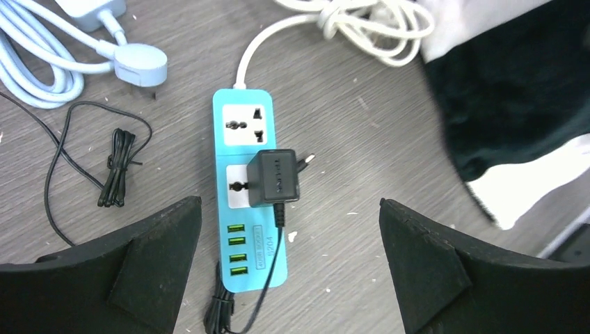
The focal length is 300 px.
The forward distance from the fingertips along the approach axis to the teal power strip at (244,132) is 9.7 centimetres.
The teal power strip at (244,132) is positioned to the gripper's left.
